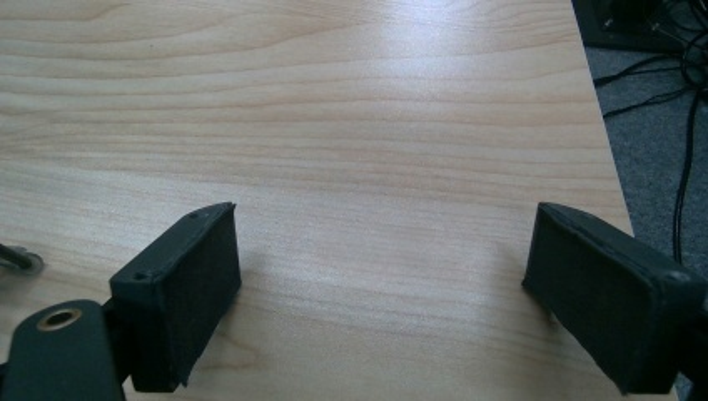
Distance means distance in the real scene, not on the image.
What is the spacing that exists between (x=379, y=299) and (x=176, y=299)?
7.2 cm

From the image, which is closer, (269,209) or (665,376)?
(665,376)

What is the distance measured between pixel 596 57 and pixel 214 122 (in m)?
1.38

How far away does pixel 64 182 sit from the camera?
0.15 m

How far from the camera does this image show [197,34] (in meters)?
0.19

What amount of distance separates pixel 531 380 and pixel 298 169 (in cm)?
11.1

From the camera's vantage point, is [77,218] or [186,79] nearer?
[77,218]

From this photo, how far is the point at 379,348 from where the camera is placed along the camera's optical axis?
0.387 feet

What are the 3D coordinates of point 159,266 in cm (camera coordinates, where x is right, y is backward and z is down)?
(-3.6, -6.7, 1.2)

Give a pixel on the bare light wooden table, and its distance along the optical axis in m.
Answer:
[351,107], 0.163 m

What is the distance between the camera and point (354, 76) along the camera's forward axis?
0.17 metres

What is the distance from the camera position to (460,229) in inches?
5.36

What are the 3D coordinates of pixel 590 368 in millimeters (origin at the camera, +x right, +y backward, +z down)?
(63, -96, 45)

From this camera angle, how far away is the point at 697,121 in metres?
1.04

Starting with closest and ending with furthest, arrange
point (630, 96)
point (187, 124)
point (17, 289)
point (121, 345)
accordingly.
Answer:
point (121, 345) < point (17, 289) < point (187, 124) < point (630, 96)

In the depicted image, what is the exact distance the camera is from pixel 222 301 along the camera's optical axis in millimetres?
91

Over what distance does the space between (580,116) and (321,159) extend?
0.12m

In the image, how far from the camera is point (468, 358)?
0.380ft
